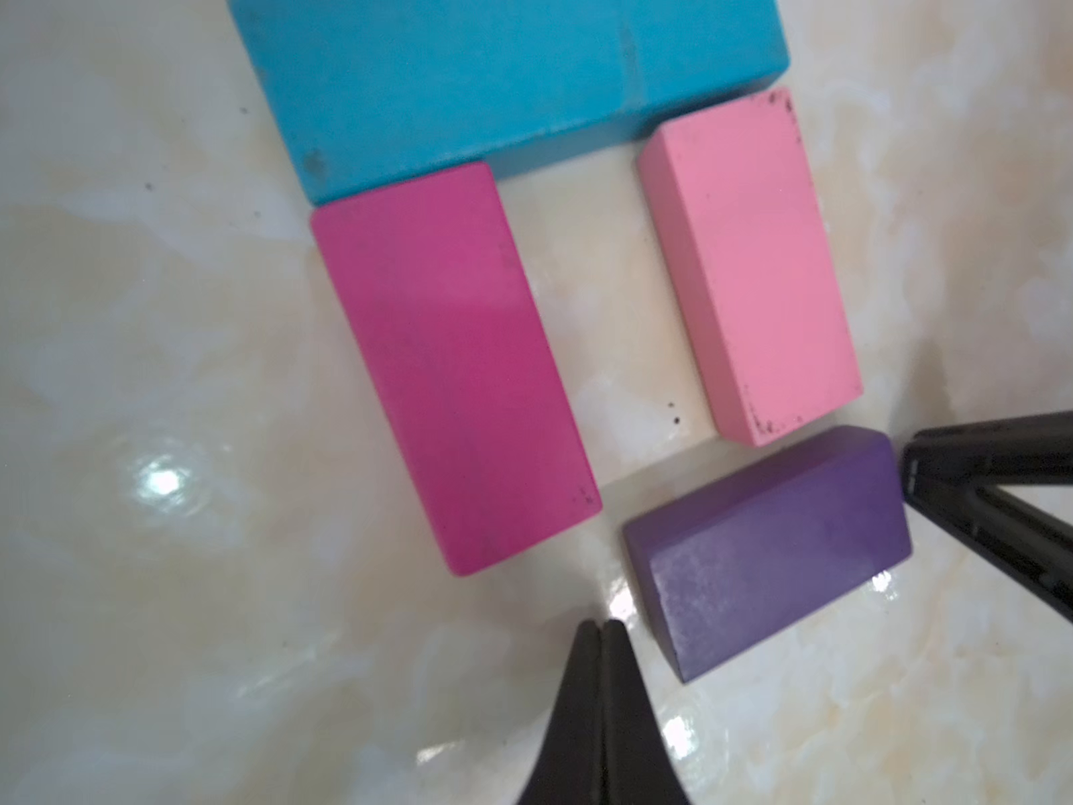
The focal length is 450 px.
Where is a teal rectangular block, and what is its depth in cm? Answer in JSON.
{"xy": [406, 88], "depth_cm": 7.0}
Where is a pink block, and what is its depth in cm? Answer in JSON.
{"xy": [415, 241], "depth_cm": 7.2}
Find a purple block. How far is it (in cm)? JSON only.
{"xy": [750, 551], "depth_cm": 8.7}
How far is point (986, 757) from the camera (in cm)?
13.4
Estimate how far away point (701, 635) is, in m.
0.086
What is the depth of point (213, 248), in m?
0.077
